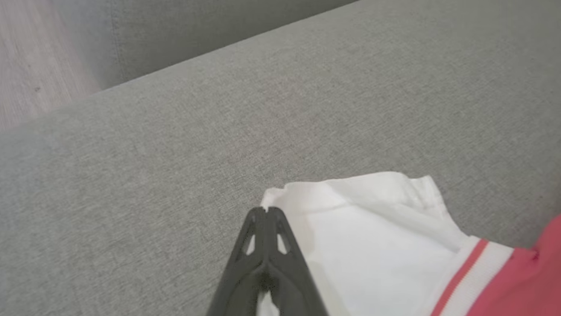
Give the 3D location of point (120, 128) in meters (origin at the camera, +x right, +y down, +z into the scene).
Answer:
(-0.096, -0.018, 0.175)

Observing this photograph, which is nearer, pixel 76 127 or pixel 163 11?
pixel 76 127

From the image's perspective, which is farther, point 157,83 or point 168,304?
point 157,83

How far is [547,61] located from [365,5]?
0.490ft

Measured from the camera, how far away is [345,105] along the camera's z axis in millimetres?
193

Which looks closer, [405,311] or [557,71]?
[405,311]

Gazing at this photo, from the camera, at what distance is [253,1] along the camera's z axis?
367 millimetres

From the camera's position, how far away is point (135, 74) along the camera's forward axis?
0.357 m

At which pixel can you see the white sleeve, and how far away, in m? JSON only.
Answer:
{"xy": [379, 244], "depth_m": 0.140}

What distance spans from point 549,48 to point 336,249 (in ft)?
0.841

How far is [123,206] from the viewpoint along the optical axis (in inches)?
5.71

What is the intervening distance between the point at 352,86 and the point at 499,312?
0.147 metres

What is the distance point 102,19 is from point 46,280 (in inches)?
11.51

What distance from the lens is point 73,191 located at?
148 mm

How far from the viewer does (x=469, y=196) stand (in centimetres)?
16.7

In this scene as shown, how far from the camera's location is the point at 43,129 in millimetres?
176

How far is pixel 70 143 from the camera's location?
167 millimetres

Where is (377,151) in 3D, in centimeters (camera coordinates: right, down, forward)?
(5.6, -0.4, 17.6)
